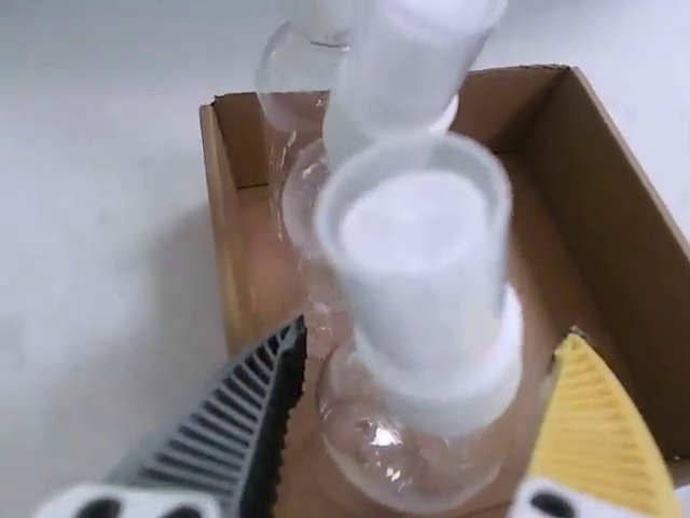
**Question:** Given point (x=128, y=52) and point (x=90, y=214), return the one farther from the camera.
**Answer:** Point (x=128, y=52)

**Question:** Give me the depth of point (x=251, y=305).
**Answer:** Roughly 196 mm

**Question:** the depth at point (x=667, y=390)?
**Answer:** Roughly 183 mm

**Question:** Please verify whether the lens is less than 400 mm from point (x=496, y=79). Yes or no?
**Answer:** Yes

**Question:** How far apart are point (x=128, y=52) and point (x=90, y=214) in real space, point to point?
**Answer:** Roughly 115 mm

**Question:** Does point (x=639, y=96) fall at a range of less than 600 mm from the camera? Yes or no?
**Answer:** Yes

